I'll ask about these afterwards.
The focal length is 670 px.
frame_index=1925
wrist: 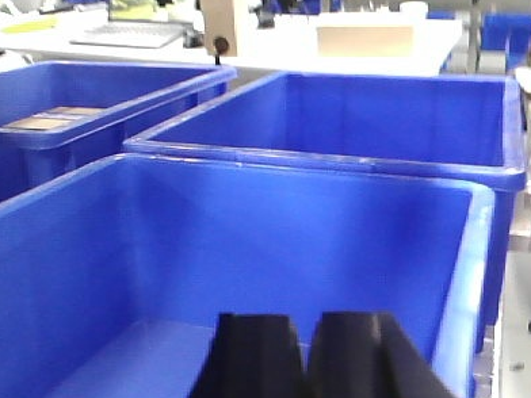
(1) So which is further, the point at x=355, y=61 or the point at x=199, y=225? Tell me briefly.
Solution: The point at x=355, y=61 is further.
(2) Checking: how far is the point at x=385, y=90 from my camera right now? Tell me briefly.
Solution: 92.5 centimeters or so.
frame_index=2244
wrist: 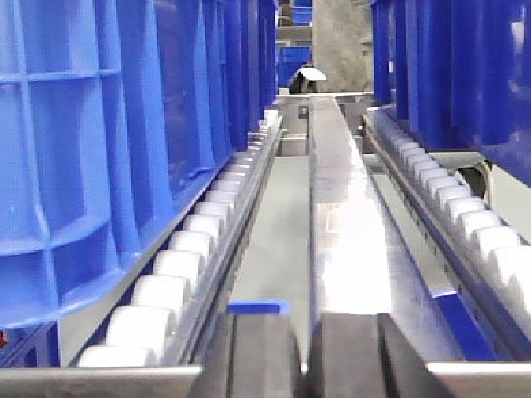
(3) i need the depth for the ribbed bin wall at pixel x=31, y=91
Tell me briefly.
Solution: 22.8 centimeters or so.
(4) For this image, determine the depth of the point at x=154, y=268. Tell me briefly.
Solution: It's about 34.8 centimeters away.
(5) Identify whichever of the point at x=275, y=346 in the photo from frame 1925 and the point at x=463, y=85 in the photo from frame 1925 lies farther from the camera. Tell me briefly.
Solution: The point at x=463, y=85 in the photo from frame 1925 is the more distant one.
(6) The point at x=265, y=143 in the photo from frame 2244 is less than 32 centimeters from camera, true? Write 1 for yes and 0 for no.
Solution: 0
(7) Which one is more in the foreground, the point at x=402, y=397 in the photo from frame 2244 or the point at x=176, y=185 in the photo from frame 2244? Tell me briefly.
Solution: The closer one is the point at x=402, y=397 in the photo from frame 2244.
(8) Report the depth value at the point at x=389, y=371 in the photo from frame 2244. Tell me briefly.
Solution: Looks like 8.9 centimeters.
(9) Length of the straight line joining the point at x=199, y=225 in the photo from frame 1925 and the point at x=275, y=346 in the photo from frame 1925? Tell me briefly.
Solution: About 46.9 centimeters apart.
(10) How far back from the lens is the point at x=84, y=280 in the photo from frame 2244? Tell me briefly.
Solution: About 26.3 centimeters from the camera.
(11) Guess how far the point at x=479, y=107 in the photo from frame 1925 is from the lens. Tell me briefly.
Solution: The point at x=479, y=107 in the photo from frame 1925 sits about 88.5 centimeters away.
